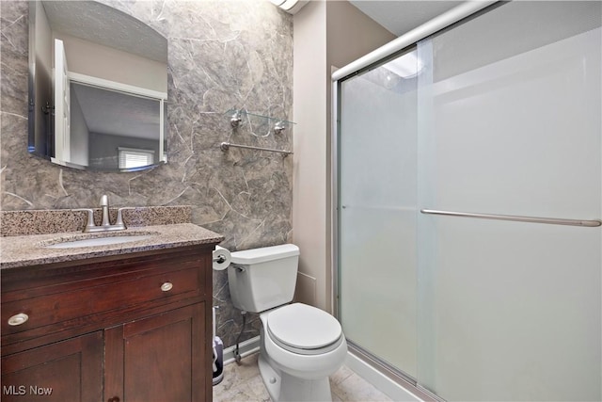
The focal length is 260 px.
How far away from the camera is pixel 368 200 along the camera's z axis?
1.62 m

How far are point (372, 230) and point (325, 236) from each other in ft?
1.03

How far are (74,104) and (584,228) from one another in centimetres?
215

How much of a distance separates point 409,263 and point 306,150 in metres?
1.02

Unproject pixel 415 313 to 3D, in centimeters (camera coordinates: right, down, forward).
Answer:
(61, 60, 138)

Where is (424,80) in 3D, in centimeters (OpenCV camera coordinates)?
(63, -61, 132)

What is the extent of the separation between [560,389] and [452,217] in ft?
2.36

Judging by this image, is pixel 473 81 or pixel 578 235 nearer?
pixel 578 235

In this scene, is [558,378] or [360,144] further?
[360,144]

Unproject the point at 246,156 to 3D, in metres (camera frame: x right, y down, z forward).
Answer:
(-0.36, -0.30, 1.75)

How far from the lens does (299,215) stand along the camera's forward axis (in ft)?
6.39

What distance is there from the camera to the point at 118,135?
1.33 m

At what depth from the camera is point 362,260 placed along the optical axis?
5.41 feet

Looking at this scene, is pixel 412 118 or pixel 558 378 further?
pixel 412 118

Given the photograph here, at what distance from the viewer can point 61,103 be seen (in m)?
1.19

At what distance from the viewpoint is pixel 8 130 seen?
3.55 feet

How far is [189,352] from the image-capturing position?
1025 millimetres

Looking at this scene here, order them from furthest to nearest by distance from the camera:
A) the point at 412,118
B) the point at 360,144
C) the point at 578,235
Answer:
the point at 360,144 > the point at 412,118 > the point at 578,235

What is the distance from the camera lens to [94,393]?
834 mm

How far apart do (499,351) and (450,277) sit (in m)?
0.34

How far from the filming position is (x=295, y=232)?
198 centimetres

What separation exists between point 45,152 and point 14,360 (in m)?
0.85

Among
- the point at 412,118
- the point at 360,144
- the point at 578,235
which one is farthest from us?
the point at 360,144
